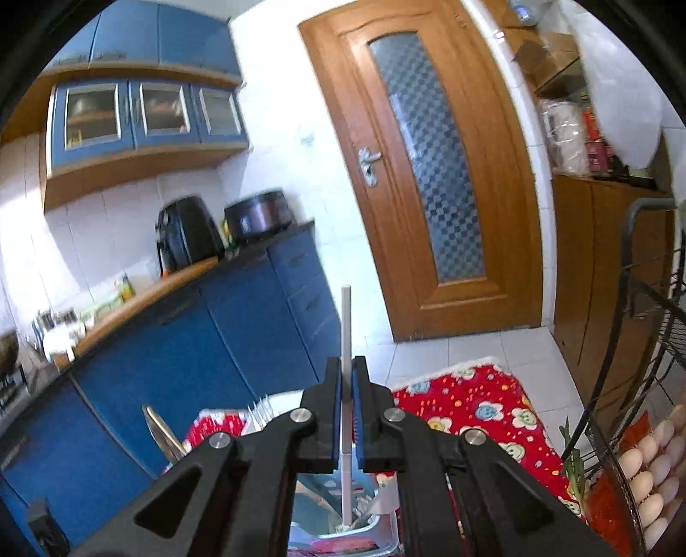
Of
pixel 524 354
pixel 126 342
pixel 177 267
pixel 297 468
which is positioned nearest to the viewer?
pixel 297 468

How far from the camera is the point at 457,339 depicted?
4.370 feet

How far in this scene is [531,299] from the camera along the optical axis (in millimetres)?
1105

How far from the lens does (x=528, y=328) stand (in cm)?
117.3

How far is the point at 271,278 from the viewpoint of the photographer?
103.1 centimetres

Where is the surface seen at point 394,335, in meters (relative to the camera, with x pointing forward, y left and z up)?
(1.465, -0.287, -0.213)

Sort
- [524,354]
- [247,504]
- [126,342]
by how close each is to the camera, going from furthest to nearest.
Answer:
1. [524,354]
2. [126,342]
3. [247,504]

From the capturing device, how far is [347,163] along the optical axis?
1.125 metres

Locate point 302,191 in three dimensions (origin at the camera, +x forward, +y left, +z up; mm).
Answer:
(1290, 220, 556)

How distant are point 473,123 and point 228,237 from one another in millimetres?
1313

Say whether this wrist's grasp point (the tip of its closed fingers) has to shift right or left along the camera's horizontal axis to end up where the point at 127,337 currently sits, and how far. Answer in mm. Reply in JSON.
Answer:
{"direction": "left", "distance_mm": 522}

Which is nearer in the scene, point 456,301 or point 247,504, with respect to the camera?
point 247,504

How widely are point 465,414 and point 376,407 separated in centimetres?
29.2

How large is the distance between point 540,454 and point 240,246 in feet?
3.936

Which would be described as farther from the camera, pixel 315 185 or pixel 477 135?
pixel 315 185

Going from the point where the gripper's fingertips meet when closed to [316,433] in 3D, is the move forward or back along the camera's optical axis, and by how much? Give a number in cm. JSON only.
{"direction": "back", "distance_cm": 5.7}

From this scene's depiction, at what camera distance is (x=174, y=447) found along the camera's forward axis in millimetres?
186

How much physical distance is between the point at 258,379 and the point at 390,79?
4.579ft

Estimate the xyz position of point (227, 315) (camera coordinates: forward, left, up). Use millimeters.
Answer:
(801, 381, -60)

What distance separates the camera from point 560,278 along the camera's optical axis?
86.7 centimetres

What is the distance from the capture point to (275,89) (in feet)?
3.443

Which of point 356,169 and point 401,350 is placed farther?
point 401,350

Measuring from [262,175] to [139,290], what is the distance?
2.911 ft

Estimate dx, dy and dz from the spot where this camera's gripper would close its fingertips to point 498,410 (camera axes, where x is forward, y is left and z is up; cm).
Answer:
(15.0, -20.2, -11.1)

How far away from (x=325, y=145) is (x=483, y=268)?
0.982 m

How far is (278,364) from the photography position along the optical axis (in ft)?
3.288

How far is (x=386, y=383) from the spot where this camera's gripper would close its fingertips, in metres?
1.171
